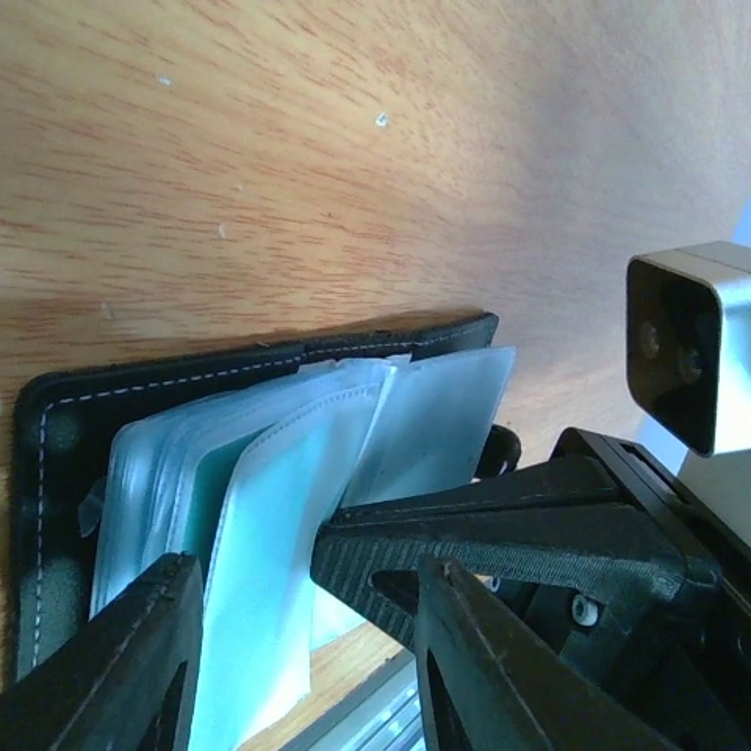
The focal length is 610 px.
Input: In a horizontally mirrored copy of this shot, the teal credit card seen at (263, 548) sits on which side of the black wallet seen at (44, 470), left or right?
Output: Left.
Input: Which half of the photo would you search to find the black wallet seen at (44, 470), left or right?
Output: Left.
